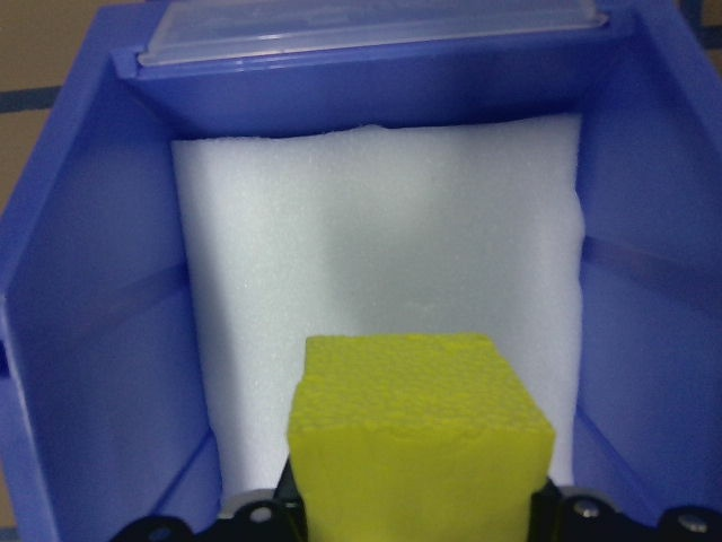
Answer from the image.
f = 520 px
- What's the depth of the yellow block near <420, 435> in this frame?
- 11.3 cm
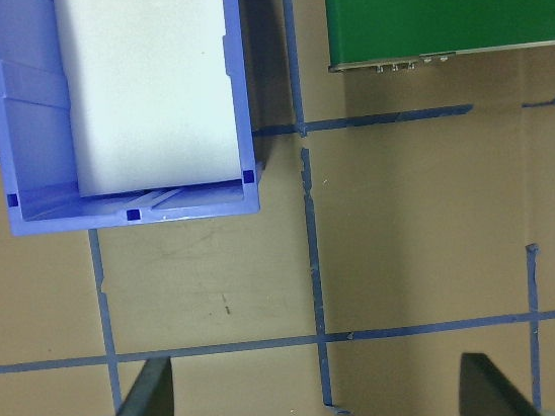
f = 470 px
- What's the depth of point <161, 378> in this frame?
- 13.0 cm
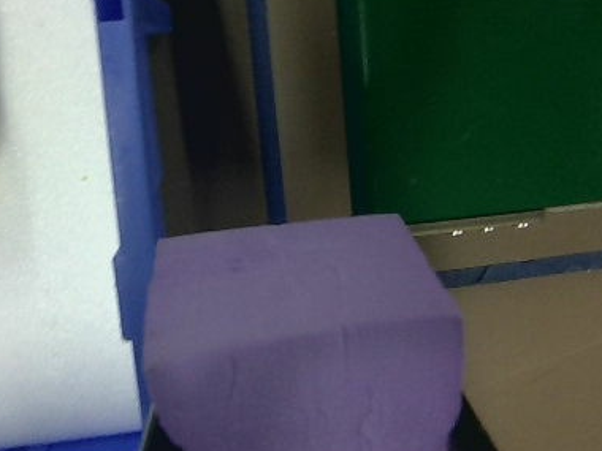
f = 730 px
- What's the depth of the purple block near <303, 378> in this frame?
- 12.3 cm
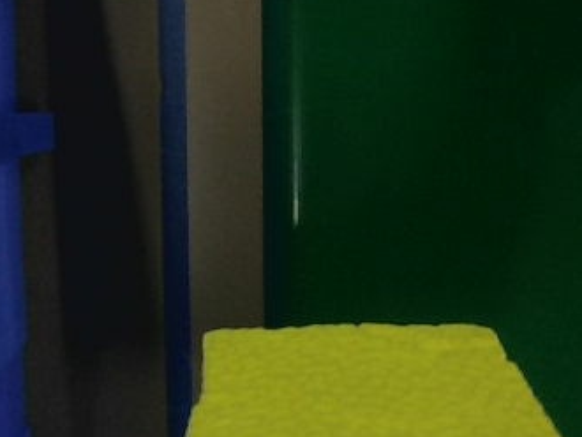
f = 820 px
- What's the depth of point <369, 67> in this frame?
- 23.6 cm
